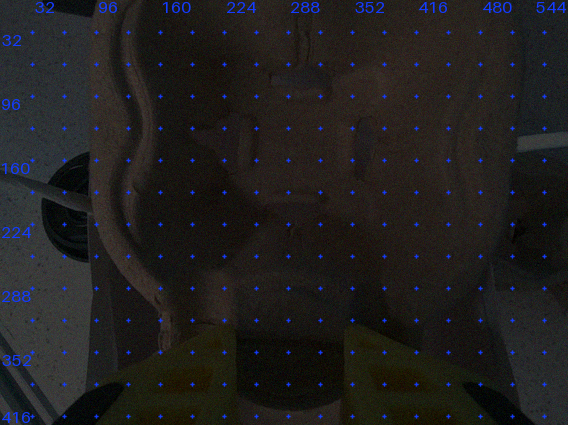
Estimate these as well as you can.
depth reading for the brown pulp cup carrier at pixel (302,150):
4.7 inches
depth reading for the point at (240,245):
4.3 inches
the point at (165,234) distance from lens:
3.7 inches
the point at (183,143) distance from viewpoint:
3.8 inches
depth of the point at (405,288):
3.7 inches
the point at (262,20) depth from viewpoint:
3.6 inches
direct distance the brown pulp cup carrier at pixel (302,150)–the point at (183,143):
1.6 inches
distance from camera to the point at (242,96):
4.4 inches
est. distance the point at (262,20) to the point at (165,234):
2.5 inches
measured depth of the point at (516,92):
3.1 inches
